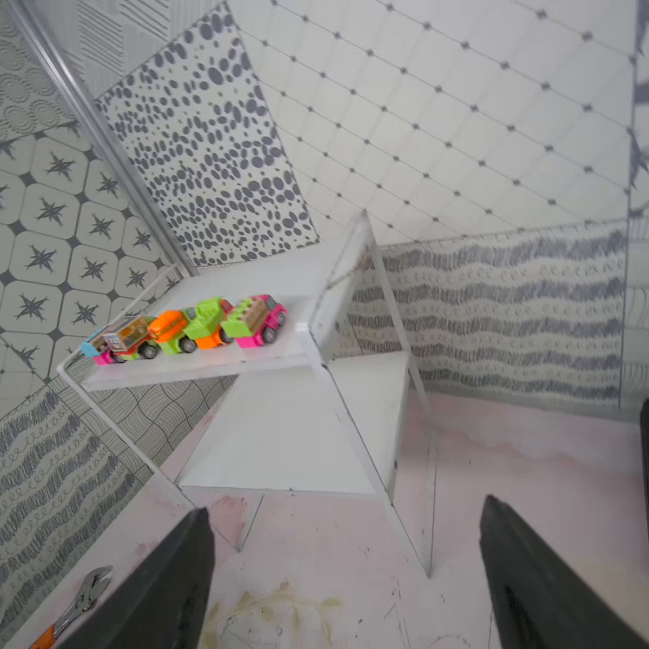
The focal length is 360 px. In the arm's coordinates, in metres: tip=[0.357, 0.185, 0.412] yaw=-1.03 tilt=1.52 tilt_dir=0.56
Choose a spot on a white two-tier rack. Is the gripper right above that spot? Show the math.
White two-tier rack: at (290, 439)
Where the gripper would land: below the image
Gap right in the image ≈ -0.144 m
Gap up in the image ≈ 0.264 m
Image right, in the arm's axes = (cos(yaw), sin(yaw)) = (cos(-1.03), sin(-1.03)) = (0.515, -0.857)
Image up, in the arm's axes = (-sin(yaw), cos(yaw)) = (0.857, 0.515)
Move = gap right × image right + gap up × image up = -0.144 × (0.515, -0.857) + 0.264 × (0.857, 0.515) = (0.152, 0.259) m
Target = tip + move = (0.357, 0.185) + (0.152, 0.259) = (0.509, 0.444) m
Distance to move = √(0.152² + 0.259²) = 0.300 m
Lined up (within 0.02 m)? 0.300 ≥ 0.02, so no
